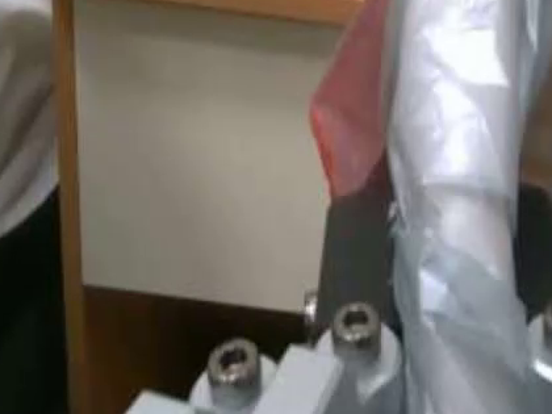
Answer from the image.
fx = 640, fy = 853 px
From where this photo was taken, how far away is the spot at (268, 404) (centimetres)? I'd estimate 8.9 centimetres.
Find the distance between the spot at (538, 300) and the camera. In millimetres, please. 105 millimetres or so.
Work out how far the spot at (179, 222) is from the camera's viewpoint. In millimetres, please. About 438 millimetres.
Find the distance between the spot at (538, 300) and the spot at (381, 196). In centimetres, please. Roughly 3.9 centimetres in a straight line.
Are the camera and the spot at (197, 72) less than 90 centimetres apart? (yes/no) yes
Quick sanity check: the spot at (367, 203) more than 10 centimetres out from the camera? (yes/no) yes
